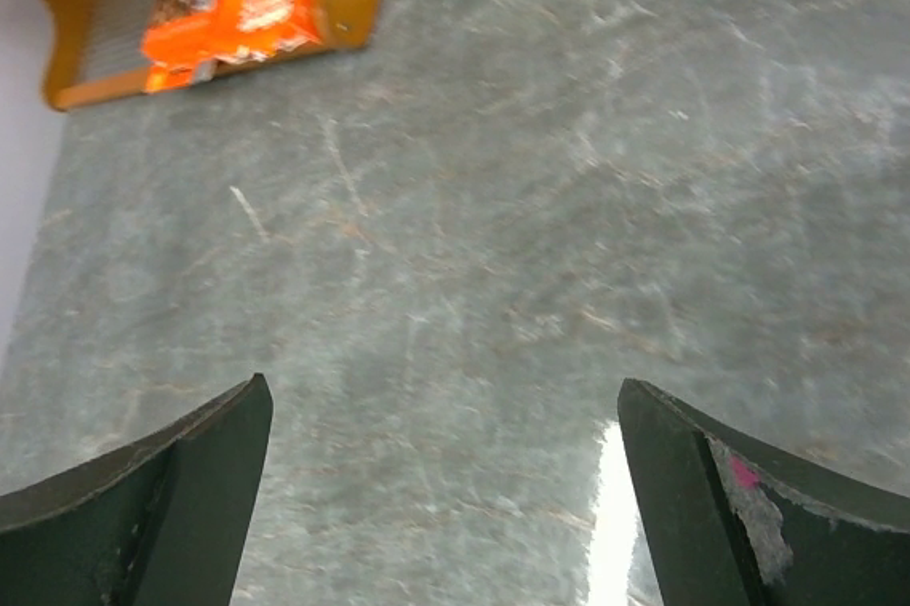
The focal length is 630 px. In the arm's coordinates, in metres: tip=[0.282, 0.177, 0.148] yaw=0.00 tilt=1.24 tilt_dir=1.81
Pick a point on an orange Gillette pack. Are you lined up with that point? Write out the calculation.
Orange Gillette pack: at (264, 18)
Where the gripper would land, going straight down: (636, 437)
Offset right in the picture ~ -0.198 m
Offset up in the picture ~ 0.273 m
Picture right, in the arm's axes = (cos(yaw), sin(yaw)) = (cos(0.00), sin(0.00)) = (1.000, 0.000)
Picture up, in the arm's axes = (-sin(yaw), cos(yaw)) = (0.000, 1.000)
Move = offset right * picture right + offset up * picture up = -0.198 * (1.000, 0.000) + 0.273 * (0.000, 1.000) = (-0.198, 0.273) m
New position = tip + move = (0.282, 0.177) + (-0.198, 0.273) = (0.084, 0.450) m
Length of the move = sqrt((-0.198)**2 + 0.273**2) = 0.337 m
Lined up (within 0.02 m)? 0.337 >= 0.02, so no
